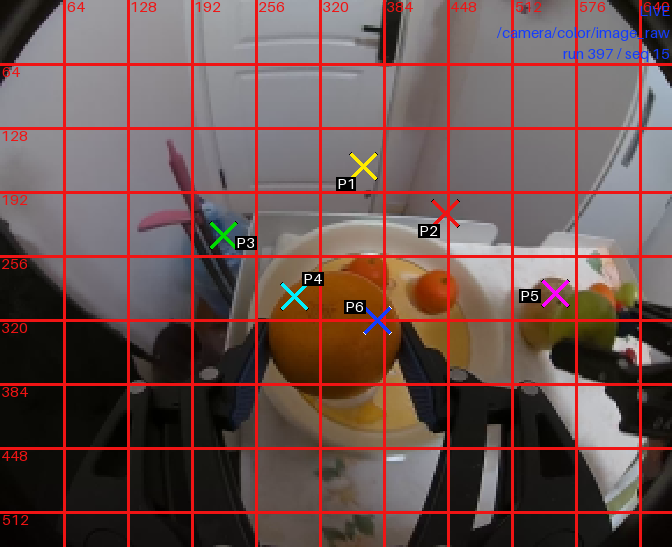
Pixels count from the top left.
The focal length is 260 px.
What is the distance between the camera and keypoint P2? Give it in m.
0.916 m.
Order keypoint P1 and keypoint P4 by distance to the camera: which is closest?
Keypoint P4.
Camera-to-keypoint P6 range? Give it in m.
0.097 m.
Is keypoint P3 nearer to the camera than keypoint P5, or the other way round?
Keypoint P5.
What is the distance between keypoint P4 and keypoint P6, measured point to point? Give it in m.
0.034 m.
